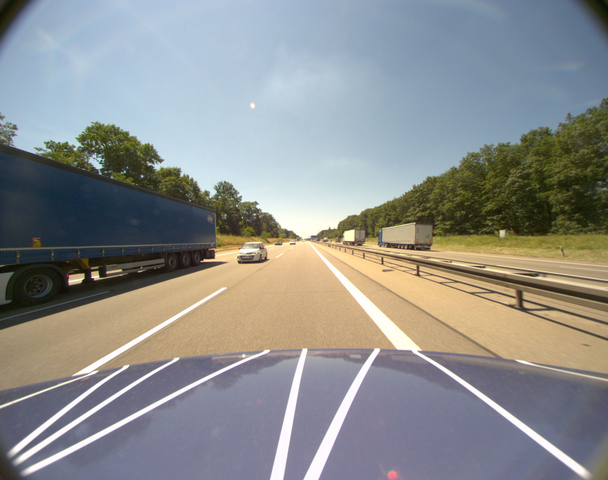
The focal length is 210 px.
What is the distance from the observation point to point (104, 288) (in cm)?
826

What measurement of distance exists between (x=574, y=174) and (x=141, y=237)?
4693 centimetres

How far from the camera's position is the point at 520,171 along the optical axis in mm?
37010

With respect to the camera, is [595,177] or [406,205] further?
[406,205]

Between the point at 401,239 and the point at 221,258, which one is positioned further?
the point at 401,239

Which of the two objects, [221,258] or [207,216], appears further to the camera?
[221,258]

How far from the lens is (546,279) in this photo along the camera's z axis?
8.77 meters

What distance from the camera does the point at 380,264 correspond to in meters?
13.0

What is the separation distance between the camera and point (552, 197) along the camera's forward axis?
103 feet

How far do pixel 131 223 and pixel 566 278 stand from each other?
18094mm

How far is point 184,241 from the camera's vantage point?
40.8ft

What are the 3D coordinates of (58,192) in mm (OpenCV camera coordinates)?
(-7123, -1431, 6165)

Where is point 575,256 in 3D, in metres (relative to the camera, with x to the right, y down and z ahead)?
(23.46, 1.25, 18.57)

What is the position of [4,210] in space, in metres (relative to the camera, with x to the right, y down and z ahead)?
(-7.08, -0.74, 5.03)

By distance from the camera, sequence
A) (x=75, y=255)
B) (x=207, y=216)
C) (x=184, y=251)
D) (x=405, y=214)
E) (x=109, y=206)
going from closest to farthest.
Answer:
(x=75, y=255) → (x=109, y=206) → (x=184, y=251) → (x=207, y=216) → (x=405, y=214)

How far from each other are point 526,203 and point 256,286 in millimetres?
51731

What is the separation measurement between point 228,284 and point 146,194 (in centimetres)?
563

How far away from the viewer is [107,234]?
301 inches

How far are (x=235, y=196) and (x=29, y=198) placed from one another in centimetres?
7278

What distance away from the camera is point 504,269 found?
1147 centimetres

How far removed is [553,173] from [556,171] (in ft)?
3.62

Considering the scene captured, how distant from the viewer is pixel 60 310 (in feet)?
18.4

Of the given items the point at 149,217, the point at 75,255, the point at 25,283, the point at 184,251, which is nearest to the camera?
the point at 25,283
